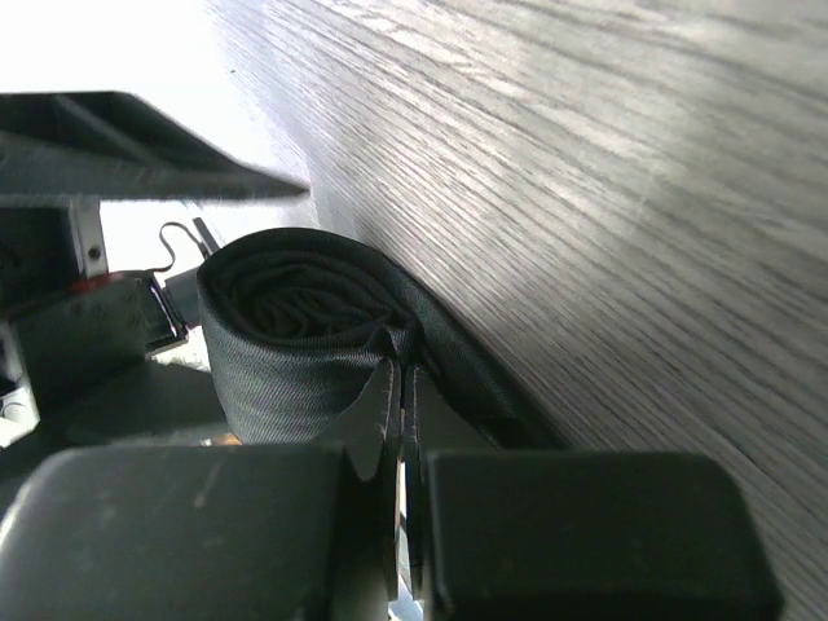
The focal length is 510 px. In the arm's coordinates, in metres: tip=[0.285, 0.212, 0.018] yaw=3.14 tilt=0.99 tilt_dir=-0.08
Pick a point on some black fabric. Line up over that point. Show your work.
Black fabric: pixel (305, 307)
Spot straight below the gripper: (406, 371)
Offset right in the picture ≈ -0.031 m
Offset up in the picture ≈ 0.009 m
Picture right, in the arm's axes = (cos(yaw), sin(yaw)) = (cos(3.14), sin(3.14)) = (-1.000, 0.002)
Picture up, in the arm's axes = (-sin(yaw), cos(yaw)) = (-0.002, -1.000)
Move = offset right · picture right + offset up · picture up = -0.031 · (-1.000, 0.002) + 0.009 · (-0.002, -1.000) = (0.031, -0.009) m
Goal = tip + move = (0.285, 0.212) + (0.031, -0.009) = (0.316, 0.203) m
Length of the move = √(0.031² + (-0.009)²) = 0.032 m
Already lined up (within 0.02 m)? 0.032 ≥ 0.02, so no
